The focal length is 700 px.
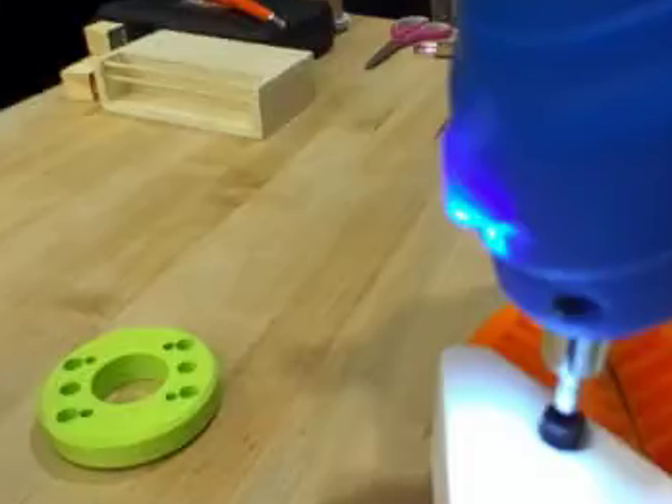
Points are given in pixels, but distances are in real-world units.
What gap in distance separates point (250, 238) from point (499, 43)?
0.441 m

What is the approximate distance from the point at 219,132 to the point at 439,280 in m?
0.308

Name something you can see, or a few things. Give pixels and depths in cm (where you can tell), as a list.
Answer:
- pale wooden slotted box [192,84]: 69.0 cm
- screwdriver [626,85]: 8.6 cm
- white holder [568,491]
- dark screw [566,433]
- lime-green ring disc [128,398]

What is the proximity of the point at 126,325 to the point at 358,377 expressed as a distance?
15.0 centimetres

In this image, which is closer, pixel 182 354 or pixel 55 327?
pixel 182 354

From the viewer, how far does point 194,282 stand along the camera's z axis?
481mm

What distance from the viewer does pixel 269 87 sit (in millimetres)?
658

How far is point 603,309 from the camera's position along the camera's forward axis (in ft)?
0.384

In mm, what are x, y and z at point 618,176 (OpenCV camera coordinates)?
(40, -11, 95)

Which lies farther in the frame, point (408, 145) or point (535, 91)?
point (408, 145)

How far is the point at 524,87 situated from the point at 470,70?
0.010 meters

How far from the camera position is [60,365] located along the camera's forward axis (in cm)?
38.7

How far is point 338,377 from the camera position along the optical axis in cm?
40.2

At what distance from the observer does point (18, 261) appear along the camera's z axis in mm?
510

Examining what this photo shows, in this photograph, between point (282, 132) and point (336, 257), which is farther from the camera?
point (282, 132)

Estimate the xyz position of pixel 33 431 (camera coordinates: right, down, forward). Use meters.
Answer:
(-0.153, 0.092, 0.378)

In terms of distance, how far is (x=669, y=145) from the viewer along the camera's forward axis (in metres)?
0.090

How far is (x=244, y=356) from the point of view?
419 mm
